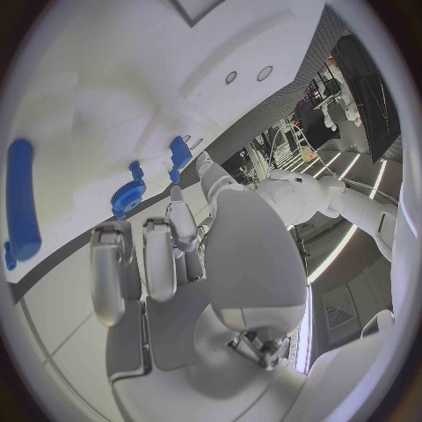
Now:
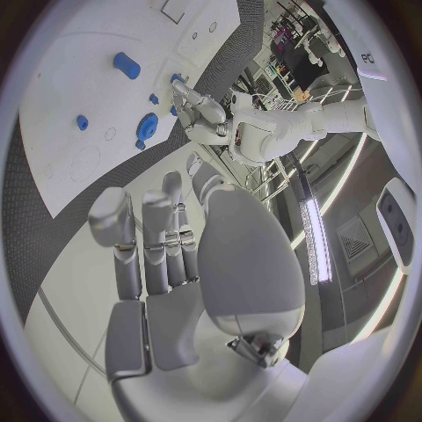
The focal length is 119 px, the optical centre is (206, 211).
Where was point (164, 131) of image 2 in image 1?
[159, 187]
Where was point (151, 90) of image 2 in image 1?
[136, 155]
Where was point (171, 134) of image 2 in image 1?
[169, 186]
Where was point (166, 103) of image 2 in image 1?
[163, 165]
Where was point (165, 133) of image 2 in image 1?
[160, 187]
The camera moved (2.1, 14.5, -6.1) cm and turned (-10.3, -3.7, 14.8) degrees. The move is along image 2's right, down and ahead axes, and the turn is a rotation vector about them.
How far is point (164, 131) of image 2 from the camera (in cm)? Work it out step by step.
In image 1: (159, 187)
Lens distortion: too large to triangulate
Estimated depth ≈ 35.2 cm
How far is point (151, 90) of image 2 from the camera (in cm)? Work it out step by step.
In image 1: (136, 155)
Lens distortion: too large to triangulate
Estimated depth ≈ 17.3 cm
